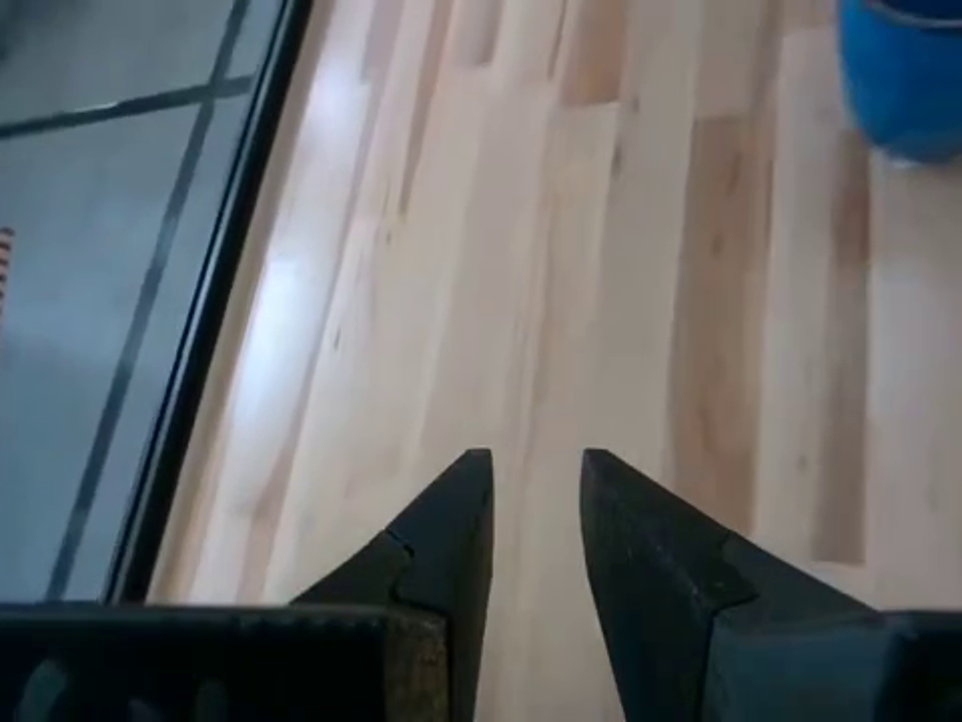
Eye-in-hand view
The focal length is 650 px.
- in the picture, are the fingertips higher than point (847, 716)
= yes
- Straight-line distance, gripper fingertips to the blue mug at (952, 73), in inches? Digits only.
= 9.5
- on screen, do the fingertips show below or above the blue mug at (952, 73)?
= below
